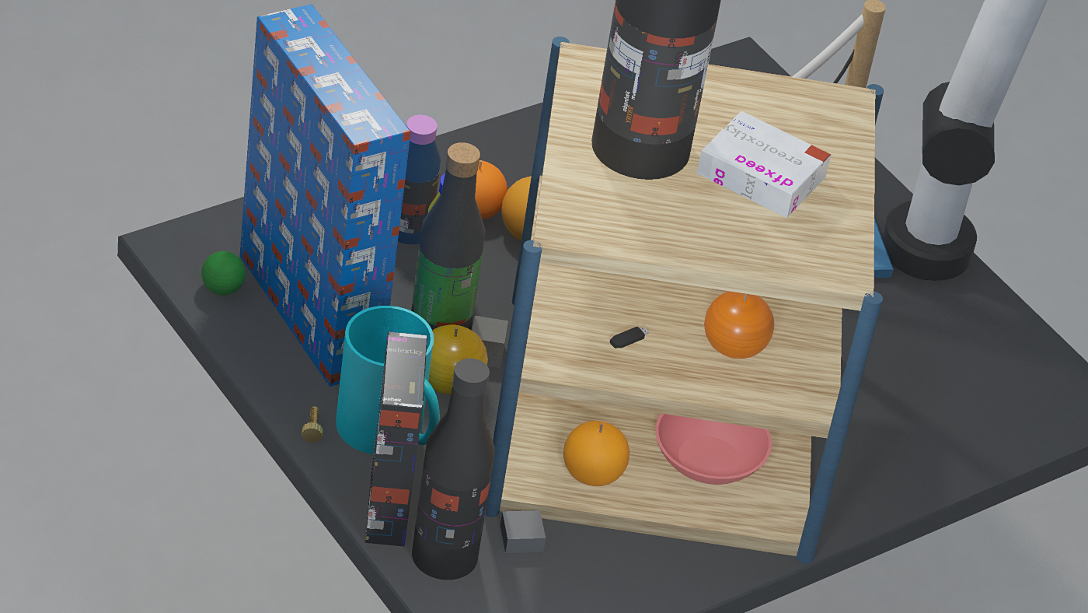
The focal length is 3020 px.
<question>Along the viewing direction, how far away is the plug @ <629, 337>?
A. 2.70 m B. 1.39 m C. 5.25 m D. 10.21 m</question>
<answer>A</answer>
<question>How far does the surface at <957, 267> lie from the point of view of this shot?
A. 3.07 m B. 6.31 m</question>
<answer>A</answer>
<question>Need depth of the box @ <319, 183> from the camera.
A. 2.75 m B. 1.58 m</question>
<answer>A</answer>
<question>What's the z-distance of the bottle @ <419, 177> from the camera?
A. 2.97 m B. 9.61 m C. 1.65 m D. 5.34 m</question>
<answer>A</answer>
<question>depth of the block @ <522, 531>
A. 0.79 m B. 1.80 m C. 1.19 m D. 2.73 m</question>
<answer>D</answer>
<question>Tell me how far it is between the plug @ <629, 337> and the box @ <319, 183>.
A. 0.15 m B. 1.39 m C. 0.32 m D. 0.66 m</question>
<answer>C</answer>
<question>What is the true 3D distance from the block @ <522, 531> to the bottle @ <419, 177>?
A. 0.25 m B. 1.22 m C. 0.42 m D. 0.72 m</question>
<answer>C</answer>
